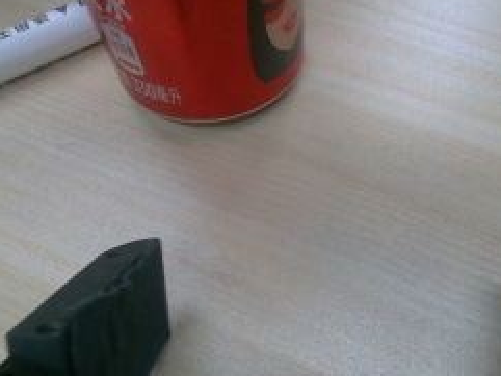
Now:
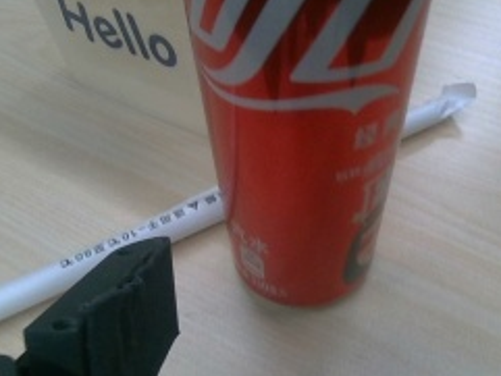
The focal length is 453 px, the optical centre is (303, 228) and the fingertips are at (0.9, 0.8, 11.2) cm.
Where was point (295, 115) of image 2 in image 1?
out of view
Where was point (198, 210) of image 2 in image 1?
[66, 16]
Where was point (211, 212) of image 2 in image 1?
[82, 22]
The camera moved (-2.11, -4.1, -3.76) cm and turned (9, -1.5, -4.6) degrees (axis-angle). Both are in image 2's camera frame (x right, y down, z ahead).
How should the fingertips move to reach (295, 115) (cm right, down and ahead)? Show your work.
Same point in image 1: out of view, so can't triangulate
Depth ≈ 10.7 cm
Right of the camera = (x - centre x) · depth / focal length = (295 - 303) · 10.7 / 453 = -0.2 cm
Down from the camera = (y - centre y) · depth / focal length = (115 - 228) · 10.7 / 453 = -2.7 cm
From the fingertips = (right, down, depth) - fingertips = (-0.2, -2.7, 10.7) - (0.9, 0.8, 11.2) = (-1.1, -3.5, -0.5) cm
Between the fingers? no
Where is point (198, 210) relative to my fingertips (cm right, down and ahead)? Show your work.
Same point in image 1: (66, 16)
Lens distortion: small
Corrected for the turn = (66, 16) rotated by (-9, 1.5, 4.6) degrees = (108, 83)
Shift in y = 83 - 210 = -127 px
Pixels from centre = 83 - 228 = -145 px
Depth = (focal length · move down - pixels from centre · move ahead) / shift = (453 · (-4.1) - (-145) · (-3.76)) / (-127) = (-1857.3 - 545.2) / (-127) = -2402.5 / (-127) = 18.9 cm
Right of the camera = (x - centre x) · depth / focal length = (198 - 303) · 18.9 / 453 = -4.4 cm
Down from the camera = (y - centre y) · depth / focal length = (210 - 228) · 18.9 / 453 = -0.8 cm
From the fingertips = (right, down, depth) - fingertips = (-4.4, -0.8, 18.9) - (0.9, 0.8, 11.2) = (-5.3, -1.6, 7.7) cm
Between the fingers? no
